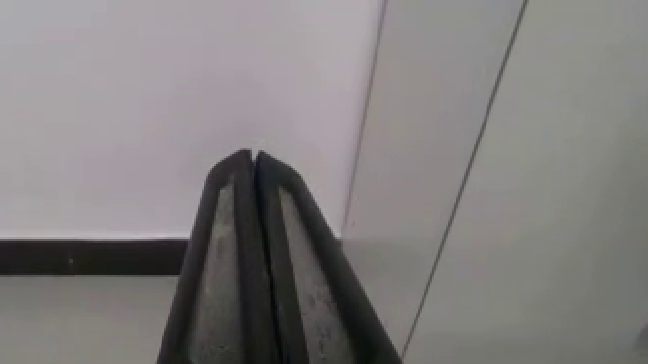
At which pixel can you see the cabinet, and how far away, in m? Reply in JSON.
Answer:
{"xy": [559, 95], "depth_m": 0.566}

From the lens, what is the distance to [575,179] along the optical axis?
63.2cm

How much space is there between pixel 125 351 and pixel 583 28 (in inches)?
27.44

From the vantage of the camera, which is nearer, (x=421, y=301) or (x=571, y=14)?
(x=571, y=14)

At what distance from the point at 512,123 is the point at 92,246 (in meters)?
0.633

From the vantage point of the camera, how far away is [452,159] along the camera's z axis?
24.27 inches

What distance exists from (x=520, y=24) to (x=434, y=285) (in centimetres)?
28.8

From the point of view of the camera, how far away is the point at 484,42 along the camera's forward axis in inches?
21.61

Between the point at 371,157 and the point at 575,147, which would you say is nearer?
the point at 575,147

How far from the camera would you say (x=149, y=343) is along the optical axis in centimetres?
88.1

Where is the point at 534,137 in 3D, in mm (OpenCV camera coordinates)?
(172, -37, 590)

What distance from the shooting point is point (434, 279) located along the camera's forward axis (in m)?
0.689

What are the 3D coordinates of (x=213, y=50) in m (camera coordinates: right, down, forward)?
(-0.140, -0.163, 0.790)

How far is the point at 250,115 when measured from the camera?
85.5 centimetres

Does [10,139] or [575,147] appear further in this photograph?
[10,139]

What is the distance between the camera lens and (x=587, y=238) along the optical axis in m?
0.692

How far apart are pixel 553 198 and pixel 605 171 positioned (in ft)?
0.158

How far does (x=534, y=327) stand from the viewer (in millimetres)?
780
